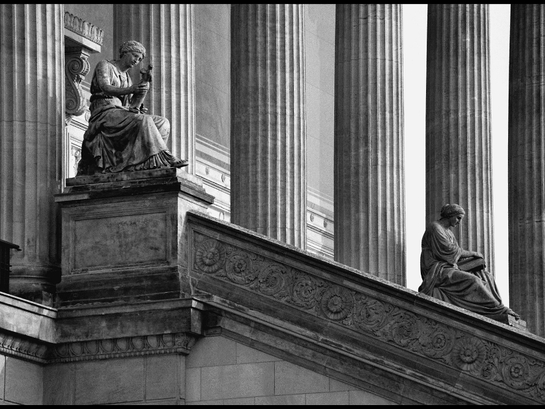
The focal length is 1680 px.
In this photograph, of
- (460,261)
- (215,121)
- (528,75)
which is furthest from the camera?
(215,121)

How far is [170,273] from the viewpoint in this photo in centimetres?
3700

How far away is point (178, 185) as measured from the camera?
37342mm

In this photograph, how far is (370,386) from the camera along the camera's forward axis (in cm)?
3563

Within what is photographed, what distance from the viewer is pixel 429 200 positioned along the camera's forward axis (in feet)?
193

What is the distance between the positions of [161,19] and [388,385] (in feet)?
57.8

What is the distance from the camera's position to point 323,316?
36.8m

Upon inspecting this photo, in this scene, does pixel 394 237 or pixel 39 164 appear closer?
pixel 39 164

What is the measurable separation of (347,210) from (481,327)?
1949cm

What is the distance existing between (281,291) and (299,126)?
1856cm

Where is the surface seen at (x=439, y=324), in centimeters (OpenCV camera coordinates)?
(366, 263, 3672)

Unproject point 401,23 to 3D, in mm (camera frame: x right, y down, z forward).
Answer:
(4421, -6213, 57567)

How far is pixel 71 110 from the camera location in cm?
6399

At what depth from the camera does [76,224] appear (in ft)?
125

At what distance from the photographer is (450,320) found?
120 ft

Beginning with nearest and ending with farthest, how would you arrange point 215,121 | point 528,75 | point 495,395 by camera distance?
1. point 495,395
2. point 528,75
3. point 215,121

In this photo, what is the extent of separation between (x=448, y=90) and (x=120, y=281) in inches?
946

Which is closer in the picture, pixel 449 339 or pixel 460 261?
pixel 449 339

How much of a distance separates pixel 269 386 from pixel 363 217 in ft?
65.3

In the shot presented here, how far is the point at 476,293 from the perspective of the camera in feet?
158

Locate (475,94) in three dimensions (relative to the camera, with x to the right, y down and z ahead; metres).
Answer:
(7.09, -3.84, 58.66)

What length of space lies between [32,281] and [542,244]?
25455mm

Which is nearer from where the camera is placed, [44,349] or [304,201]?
[44,349]
